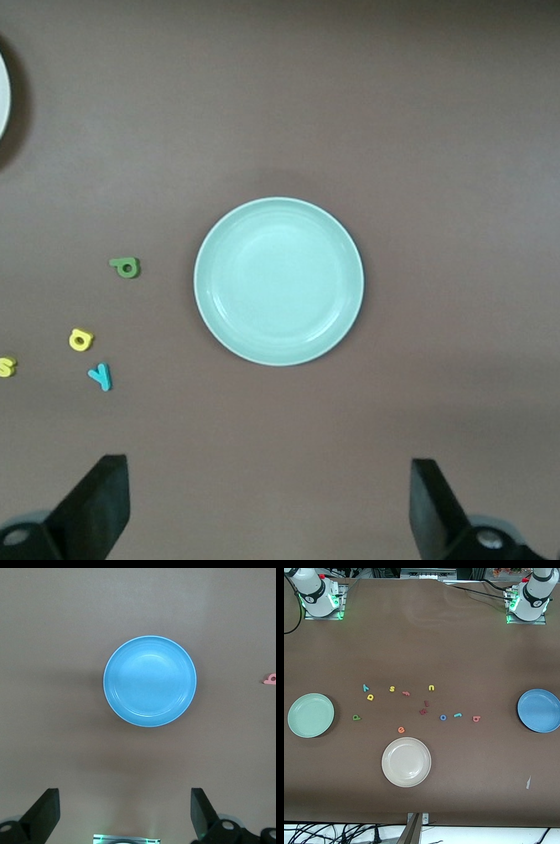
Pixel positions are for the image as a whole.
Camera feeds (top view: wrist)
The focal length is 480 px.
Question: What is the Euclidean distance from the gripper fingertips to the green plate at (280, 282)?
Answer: 42.8 centimetres

